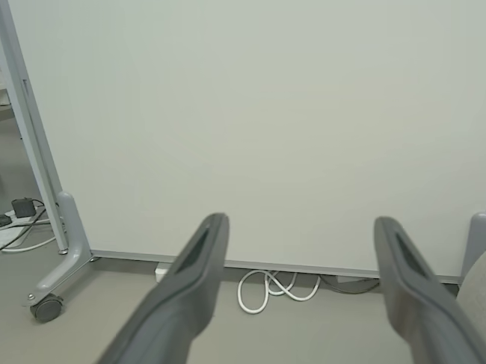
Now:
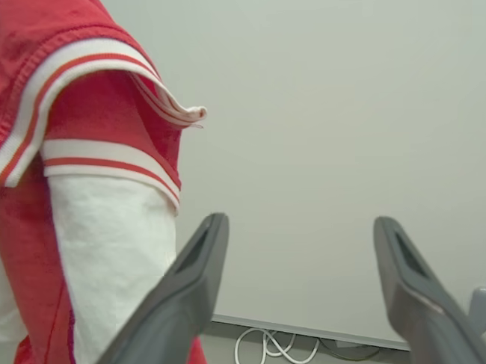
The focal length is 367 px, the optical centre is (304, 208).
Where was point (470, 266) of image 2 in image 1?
[468, 193]
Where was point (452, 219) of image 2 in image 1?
[449, 144]
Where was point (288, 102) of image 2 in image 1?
[268, 27]
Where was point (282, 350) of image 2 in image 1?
[284, 289]
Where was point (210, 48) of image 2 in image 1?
out of view
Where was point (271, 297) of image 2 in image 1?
[269, 238]
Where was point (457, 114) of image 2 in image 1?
[452, 28]
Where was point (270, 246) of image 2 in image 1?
[263, 186]
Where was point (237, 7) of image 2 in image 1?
out of view
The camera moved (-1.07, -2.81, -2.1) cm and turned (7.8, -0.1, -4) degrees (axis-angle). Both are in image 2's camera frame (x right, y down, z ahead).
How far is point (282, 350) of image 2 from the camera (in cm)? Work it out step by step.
Match in image 1: (284, 289)
Lens distortion: small
With the camera's turn undone = (284, 289) rotated by (-7.8, 0.1, 4) degrees = (276, 342)
Shift in y = 342 − 350 = -8 px, too small to triangulate
Depth ≈ 88.2 cm
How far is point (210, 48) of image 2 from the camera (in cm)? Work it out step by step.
Match in image 1: out of view, so can't triangulate
Depth ≈ 69.8 cm
